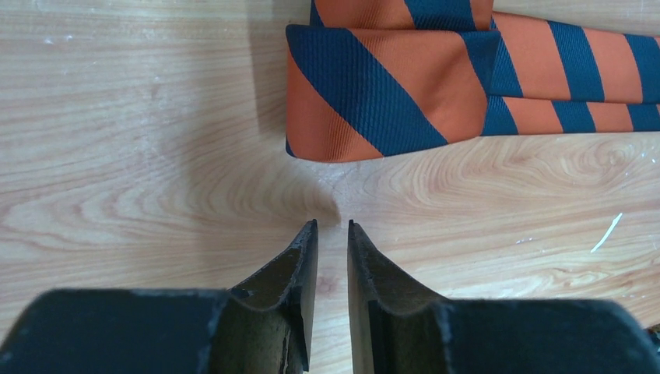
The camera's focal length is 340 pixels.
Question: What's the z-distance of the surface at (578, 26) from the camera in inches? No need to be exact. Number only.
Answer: 6

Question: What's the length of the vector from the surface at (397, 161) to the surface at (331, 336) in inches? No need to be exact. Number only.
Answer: 4

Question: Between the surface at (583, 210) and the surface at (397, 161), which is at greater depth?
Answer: surface at (583, 210)

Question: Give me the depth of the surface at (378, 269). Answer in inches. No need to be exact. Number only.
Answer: 4

